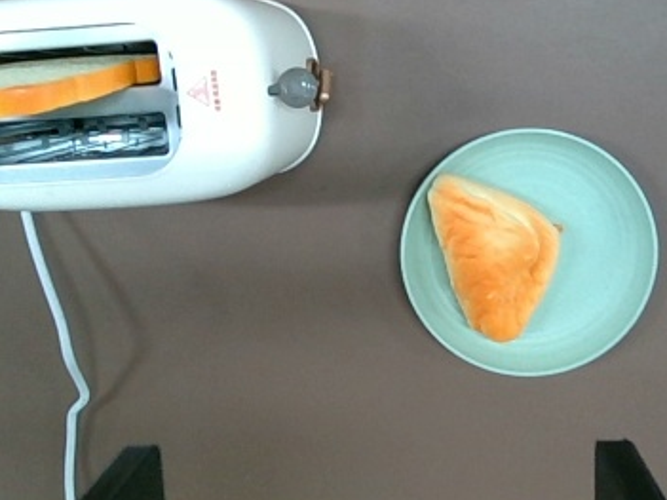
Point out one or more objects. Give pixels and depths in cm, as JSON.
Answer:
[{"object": "grey button", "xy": [299, 84], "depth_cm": 44.0}]

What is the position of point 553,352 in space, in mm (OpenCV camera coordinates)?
(179, 83, 584)

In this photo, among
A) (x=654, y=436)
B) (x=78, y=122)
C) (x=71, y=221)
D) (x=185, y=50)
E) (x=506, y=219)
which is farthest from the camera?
(x=71, y=221)

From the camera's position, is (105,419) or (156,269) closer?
(156,269)

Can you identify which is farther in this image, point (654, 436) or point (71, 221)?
point (71, 221)

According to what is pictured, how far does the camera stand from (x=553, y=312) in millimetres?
581

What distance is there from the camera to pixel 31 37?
450mm

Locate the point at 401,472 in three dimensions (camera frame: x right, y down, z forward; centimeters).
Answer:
(6.1, 19.0, 64.6)

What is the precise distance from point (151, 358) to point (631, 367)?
1.332 feet

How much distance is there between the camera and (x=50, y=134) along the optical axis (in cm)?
47.5

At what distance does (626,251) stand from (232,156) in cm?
31.4

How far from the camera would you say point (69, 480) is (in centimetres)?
70.0

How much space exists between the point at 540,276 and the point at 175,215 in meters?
0.302

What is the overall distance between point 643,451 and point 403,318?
23.1cm

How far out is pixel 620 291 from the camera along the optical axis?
0.562 meters

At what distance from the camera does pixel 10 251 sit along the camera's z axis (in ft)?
2.178

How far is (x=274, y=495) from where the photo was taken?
0.673 meters

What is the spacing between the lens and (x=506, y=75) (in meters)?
0.548
